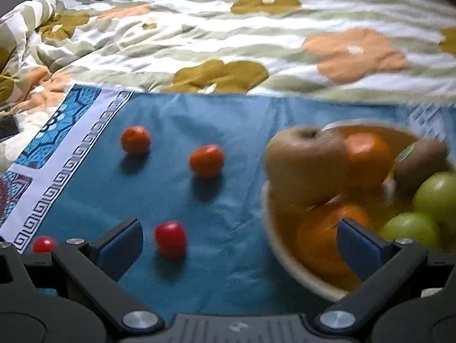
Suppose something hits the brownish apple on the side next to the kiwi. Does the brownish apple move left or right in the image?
Left.
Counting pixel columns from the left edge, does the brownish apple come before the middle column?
No.
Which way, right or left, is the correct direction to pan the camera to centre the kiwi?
Right.
